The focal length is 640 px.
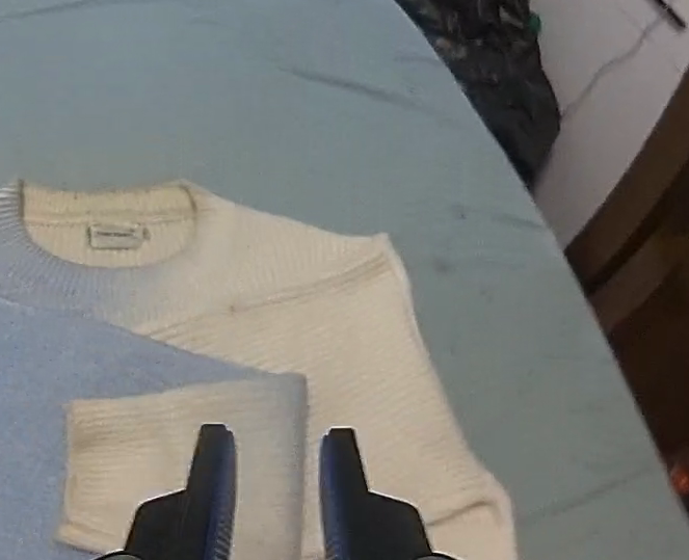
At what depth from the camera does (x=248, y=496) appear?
1.364 ft

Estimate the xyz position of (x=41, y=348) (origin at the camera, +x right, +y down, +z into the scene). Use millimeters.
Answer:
(-221, 51, 431)

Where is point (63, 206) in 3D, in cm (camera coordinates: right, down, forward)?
(-23.8, -6.3, 50.9)

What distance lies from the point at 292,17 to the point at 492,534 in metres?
0.65

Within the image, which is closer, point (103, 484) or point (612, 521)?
point (103, 484)

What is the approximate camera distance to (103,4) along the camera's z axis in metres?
0.68

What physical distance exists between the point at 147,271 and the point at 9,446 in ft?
0.60

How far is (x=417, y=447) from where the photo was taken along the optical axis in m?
0.48

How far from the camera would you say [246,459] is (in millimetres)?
429

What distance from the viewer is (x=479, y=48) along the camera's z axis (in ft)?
3.76

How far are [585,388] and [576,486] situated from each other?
0.354ft

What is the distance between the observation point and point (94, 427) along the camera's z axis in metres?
0.41

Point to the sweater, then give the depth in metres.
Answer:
[330, 304], 0.534 metres

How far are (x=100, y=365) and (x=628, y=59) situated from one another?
109.2 cm

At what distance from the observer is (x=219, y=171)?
0.60 meters

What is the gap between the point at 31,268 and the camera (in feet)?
1.51

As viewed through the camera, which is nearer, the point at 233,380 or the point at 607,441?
the point at 233,380

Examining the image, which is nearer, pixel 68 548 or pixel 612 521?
pixel 68 548

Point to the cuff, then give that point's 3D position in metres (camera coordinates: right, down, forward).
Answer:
[142, 472], at (-0.135, 0.131, 0.407)
